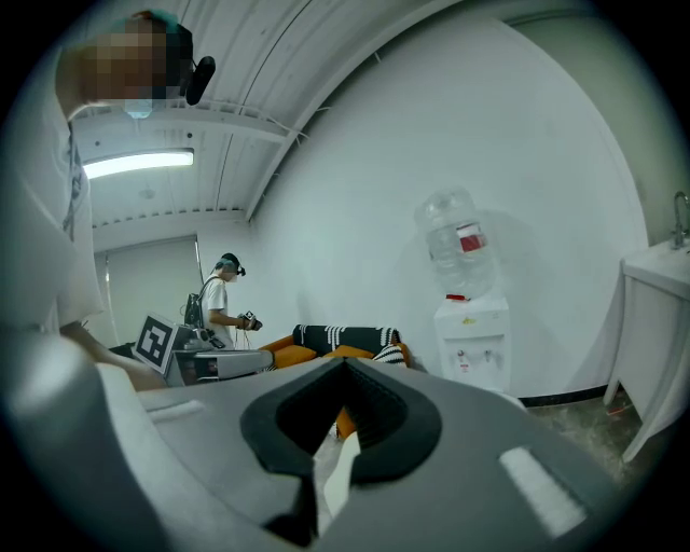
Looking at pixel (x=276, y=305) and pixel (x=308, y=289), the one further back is pixel (x=276, y=305).
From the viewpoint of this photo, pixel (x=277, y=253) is 2.25 m away.
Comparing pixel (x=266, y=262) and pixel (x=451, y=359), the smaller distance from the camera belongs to pixel (x=451, y=359).
